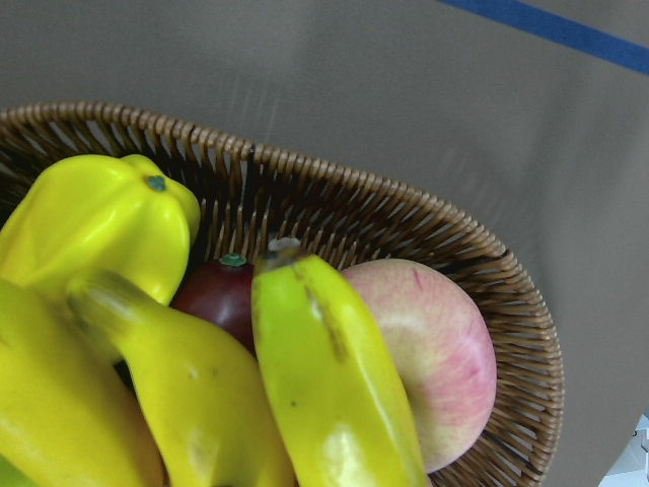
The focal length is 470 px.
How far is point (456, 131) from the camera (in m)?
0.214
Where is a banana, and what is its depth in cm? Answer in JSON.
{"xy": [335, 385], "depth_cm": 12.4}
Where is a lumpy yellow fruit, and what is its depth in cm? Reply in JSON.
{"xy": [101, 217], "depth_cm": 15.4}
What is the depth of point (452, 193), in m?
0.222
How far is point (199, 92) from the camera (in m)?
0.209
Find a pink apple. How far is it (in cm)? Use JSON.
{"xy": [427, 354], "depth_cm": 15.8}
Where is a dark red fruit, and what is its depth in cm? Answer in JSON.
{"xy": [219, 294], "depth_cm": 17.9}
